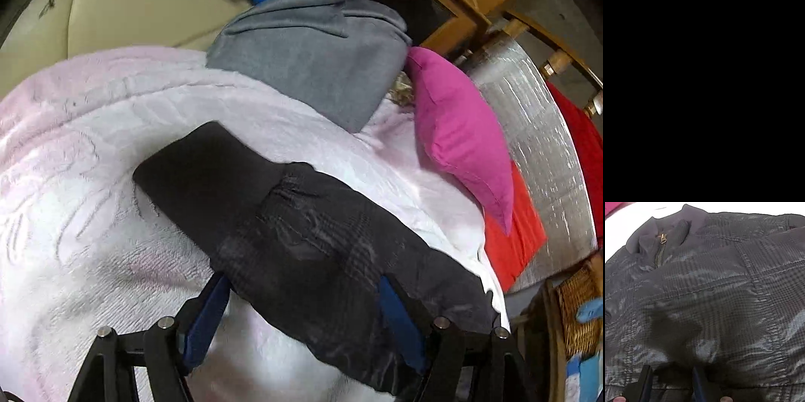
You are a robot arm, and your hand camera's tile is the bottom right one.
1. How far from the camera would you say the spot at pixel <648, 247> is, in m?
0.256
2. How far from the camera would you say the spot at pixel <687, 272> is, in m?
0.174
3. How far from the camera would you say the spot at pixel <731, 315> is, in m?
0.137
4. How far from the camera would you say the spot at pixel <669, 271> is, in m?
0.186
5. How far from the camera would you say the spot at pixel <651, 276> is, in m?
0.196
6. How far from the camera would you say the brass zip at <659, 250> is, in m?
0.241
